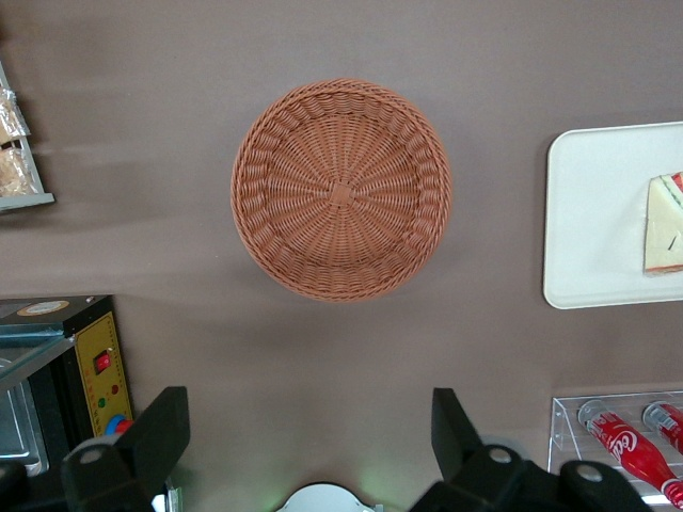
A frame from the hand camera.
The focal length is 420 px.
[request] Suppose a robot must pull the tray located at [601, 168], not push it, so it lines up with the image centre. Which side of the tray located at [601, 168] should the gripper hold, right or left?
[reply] Left.
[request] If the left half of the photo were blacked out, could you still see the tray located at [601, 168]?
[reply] Yes.
